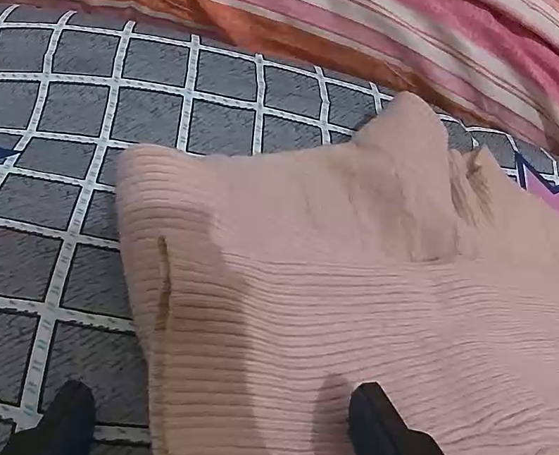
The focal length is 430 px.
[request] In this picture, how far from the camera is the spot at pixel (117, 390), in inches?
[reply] approx. 4.4 in
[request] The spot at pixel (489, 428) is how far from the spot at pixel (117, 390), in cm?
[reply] approx. 11.5 cm
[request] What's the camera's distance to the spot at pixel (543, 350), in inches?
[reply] approx. 6.1 in
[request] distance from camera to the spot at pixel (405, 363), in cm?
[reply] approx. 12.6 cm
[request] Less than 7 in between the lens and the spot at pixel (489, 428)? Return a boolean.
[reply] true
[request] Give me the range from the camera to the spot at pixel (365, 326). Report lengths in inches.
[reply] approx. 5.1 in
